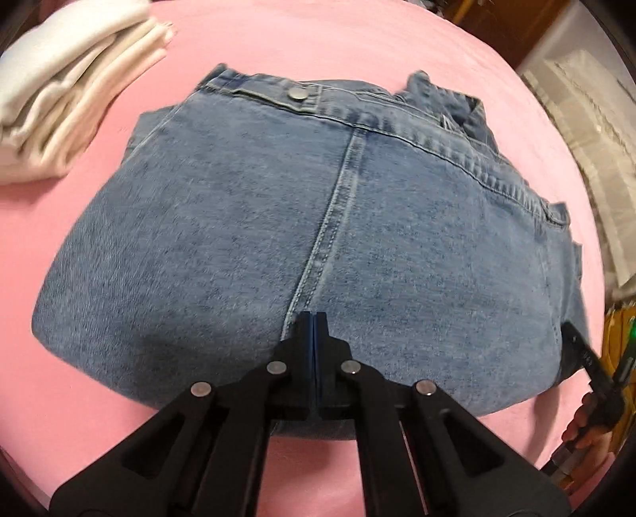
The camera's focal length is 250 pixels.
**Question:** What is the distance between the camera and the point at 376,185 in centimeters? No need to be exact.
**Answer:** 16

**Question:** What's the distance from my viewpoint to the round metal button located at 298,93 in centimeters? No need to be exact. Not visible? Then just say "null".
**Answer:** 18

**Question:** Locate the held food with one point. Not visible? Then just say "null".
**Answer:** null

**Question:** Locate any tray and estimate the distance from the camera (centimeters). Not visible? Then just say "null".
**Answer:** null

**Question:** Locate the blue denim clothes with one point. Not visible? Then just say "null".
**Answer:** 278,219

